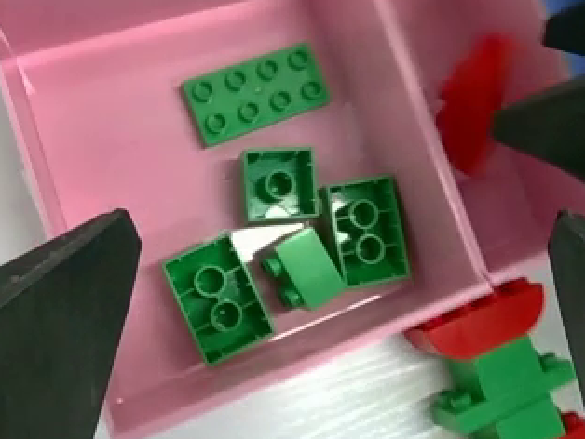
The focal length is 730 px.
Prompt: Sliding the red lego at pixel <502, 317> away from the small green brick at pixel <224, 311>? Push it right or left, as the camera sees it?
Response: Right

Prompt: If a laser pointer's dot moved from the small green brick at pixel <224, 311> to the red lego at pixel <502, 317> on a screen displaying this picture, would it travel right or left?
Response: Right

